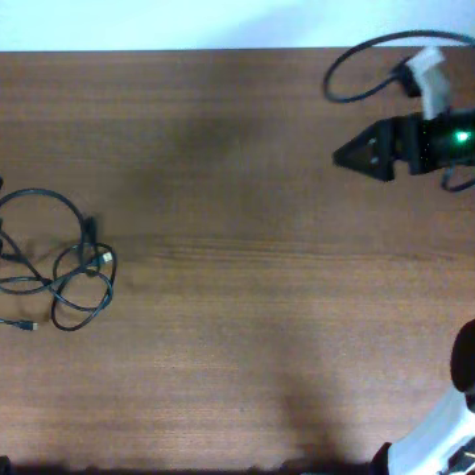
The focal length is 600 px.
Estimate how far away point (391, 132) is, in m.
0.646
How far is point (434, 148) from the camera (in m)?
0.653
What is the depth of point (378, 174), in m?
0.666
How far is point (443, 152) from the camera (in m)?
0.649
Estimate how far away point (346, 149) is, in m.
0.700
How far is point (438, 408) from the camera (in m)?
0.605
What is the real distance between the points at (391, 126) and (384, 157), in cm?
3.4
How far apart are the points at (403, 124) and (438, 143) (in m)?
0.043
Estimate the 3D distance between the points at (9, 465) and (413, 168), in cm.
57.9
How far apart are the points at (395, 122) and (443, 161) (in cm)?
7.0
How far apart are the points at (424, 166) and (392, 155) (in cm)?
3.9
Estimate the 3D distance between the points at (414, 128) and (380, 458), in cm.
38.5
